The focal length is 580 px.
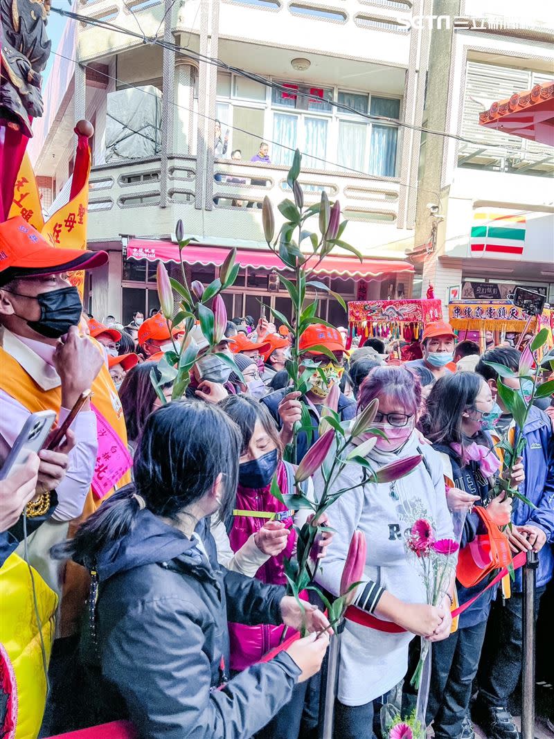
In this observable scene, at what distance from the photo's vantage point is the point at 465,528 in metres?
2.26

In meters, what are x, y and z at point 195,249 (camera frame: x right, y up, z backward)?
(-1.67, 2.46, -11.86)

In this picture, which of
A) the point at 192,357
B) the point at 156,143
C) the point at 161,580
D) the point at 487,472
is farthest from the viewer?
the point at 156,143

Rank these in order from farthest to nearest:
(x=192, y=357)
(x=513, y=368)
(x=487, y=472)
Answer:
(x=513, y=368) → (x=487, y=472) → (x=192, y=357)

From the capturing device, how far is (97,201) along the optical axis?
42.5ft

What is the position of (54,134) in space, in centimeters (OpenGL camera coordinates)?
(-695, 733, -1800)

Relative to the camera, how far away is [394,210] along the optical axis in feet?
43.3

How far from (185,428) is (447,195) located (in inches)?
481

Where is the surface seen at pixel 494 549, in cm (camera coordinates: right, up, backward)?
(83, -69, -220)

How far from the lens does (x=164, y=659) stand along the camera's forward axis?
3.56ft

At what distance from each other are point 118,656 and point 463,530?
1560mm

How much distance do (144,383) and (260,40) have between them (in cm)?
1193

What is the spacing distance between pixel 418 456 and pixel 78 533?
0.76 meters

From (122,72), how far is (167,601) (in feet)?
47.2

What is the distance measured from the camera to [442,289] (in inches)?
488

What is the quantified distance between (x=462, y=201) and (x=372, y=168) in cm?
240

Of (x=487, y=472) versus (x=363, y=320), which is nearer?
(x=487, y=472)

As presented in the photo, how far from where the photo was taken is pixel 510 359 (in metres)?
3.28

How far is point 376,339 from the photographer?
6.61 meters

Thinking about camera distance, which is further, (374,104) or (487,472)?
(374,104)

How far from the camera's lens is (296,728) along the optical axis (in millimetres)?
2031

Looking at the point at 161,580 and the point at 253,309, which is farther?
the point at 253,309

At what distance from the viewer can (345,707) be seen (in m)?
1.87
